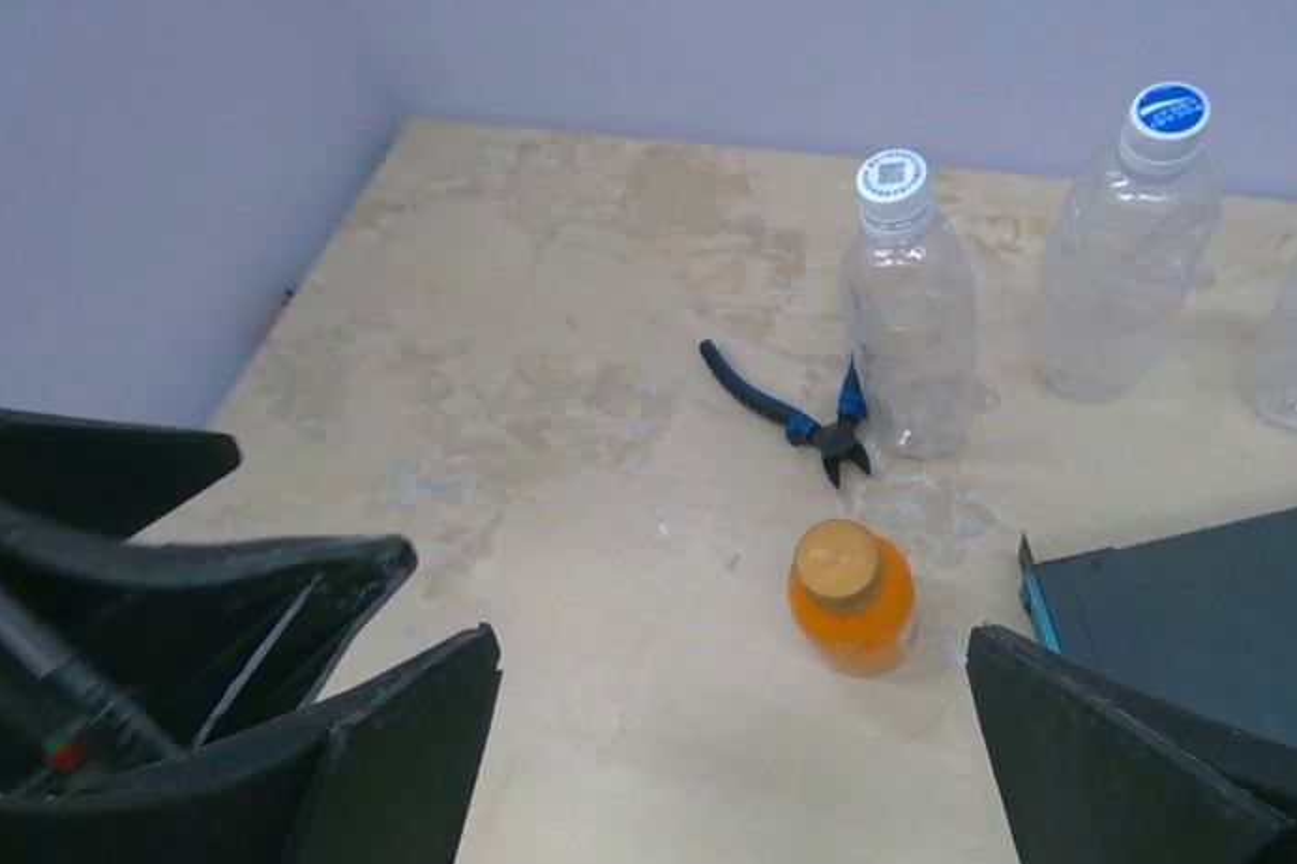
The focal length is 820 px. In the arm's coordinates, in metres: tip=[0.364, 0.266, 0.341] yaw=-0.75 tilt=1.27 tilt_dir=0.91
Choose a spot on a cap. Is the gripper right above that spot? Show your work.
Cap: pixel (1170, 111)
Where the gripper would land: (895, 830)
Offset right in the image ~ 0.151 m
Offset up in the image ~ 0.235 m
Image right, in the arm's axes = (cos(yaw), sin(yaw)) = (cos(-0.75), sin(-0.75)) = (0.732, -0.682)
Image up, in the arm's axes = (-sin(yaw), cos(yaw)) = (0.682, 0.732)
Move = offset right * image right + offset up * image up = 0.151 * (0.732, -0.682) + 0.235 * (0.682, 0.732) = (0.271, 0.069) m
Target = tip + move = (0.364, 0.266) + (0.271, 0.069) = (0.635, 0.335) m
Distance to move = sqrt(0.271**2 + 0.069**2) = 0.280 m
Lined up (within 0.02 m)? 0.280 >= 0.02, so no
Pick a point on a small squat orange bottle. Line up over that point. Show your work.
Small squat orange bottle: pixel (849, 589)
Where the gripper would land: (895, 830)
Offset right in the image ~ -0.001 m
Offset up in the image ~ 0.086 m
Image right, in the arm's axes = (cos(yaw), sin(yaw)) = (cos(-0.75), sin(-0.75)) = (0.732, -0.682)
Image up, in the arm's axes = (-sin(yaw), cos(yaw)) = (0.682, 0.732)
Move = offset right * image right + offset up * image up = -0.001 * (0.732, -0.682) + 0.086 * (0.682, 0.732) = (0.058, 0.064) m
Target = tip + move = (0.364, 0.266) + (0.058, 0.064) = (0.422, 0.330) m
Distance to move = sqrt(0.058**2 + 0.064**2) = 0.086 m
Lined up to begin with (within 0.02 m)? 0.086 >= 0.02, so no
